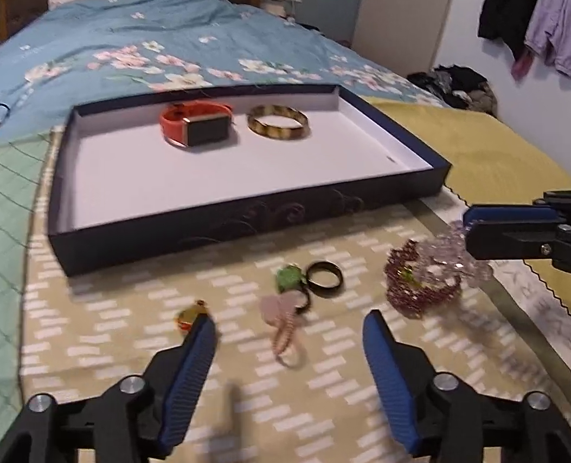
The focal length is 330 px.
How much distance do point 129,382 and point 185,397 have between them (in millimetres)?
16

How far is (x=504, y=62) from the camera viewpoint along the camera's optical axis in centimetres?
131.0

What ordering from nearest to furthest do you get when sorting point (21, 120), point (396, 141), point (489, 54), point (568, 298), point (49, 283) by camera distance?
1. point (49, 283)
2. point (568, 298)
3. point (396, 141)
4. point (21, 120)
5. point (489, 54)

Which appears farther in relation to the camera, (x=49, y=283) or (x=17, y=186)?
(x=17, y=186)

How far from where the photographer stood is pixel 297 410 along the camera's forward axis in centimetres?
12.9

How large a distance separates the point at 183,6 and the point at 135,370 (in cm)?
182.0

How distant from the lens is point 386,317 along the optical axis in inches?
6.79

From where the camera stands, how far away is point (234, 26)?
119.5 centimetres

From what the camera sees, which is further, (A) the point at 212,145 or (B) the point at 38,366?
(A) the point at 212,145

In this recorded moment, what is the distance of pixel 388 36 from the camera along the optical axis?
203.9cm

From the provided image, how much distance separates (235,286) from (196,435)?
81 mm

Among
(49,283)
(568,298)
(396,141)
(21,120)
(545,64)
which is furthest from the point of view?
(545,64)

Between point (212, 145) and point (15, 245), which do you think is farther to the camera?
point (212, 145)

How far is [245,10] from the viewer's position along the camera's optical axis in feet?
5.131

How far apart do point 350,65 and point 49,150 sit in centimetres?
94.6

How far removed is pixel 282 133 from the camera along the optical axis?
0.298 meters

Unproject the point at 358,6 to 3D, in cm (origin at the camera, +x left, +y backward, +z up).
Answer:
(-58.8, -222.1, 183.0)

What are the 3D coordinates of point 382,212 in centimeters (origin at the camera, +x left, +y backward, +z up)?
(-7.2, -24.3, 1.4)

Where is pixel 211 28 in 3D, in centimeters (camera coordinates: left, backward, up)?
(29.6, -112.4, 80.5)

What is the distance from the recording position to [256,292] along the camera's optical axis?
0.570ft

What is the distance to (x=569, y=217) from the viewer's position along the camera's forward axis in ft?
0.481

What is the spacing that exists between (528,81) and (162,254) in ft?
5.980

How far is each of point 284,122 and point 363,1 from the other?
2.585 meters
